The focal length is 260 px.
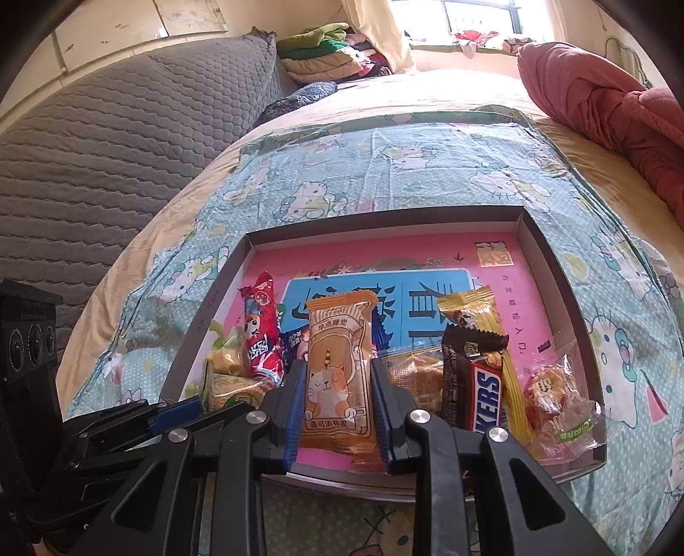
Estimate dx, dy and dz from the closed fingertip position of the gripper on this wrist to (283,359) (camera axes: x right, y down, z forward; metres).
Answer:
(-0.039, 0.005, 0.047)

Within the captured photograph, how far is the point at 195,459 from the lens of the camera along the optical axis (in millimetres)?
61

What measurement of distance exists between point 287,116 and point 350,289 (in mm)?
909

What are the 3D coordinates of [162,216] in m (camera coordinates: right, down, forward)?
(-0.412, -0.195, 0.490)

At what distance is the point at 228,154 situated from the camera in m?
0.65

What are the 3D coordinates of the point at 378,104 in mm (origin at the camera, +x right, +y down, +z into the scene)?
(118, -585, 623)

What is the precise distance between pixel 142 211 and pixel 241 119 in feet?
2.06

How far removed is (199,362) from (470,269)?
252mm

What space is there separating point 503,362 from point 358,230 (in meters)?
0.19

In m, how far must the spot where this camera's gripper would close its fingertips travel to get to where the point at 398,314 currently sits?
0.08

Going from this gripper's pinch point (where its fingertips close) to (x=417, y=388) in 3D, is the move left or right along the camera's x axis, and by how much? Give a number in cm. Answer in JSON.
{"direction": "right", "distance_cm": 3.8}

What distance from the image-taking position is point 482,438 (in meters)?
0.07

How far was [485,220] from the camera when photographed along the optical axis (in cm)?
21.6

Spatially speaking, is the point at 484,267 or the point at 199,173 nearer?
the point at 484,267

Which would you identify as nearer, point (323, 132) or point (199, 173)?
point (323, 132)

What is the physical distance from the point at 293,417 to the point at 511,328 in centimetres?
16.1

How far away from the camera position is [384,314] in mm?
200

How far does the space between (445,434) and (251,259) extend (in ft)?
0.89

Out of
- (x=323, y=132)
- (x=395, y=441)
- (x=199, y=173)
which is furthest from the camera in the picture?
(x=199, y=173)

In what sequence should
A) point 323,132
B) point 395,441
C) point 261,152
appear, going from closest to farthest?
point 395,441
point 323,132
point 261,152

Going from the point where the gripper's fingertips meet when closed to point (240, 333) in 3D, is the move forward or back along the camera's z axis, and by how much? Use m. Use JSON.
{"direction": "forward", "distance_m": 0.066}

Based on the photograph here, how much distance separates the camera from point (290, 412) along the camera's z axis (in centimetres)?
8.3

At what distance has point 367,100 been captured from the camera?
69.7 cm

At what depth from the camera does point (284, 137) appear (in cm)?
54.9

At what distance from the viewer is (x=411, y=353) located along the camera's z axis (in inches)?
5.44

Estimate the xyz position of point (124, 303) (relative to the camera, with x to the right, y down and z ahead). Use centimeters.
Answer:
(-31.7, 0.6, 29.4)
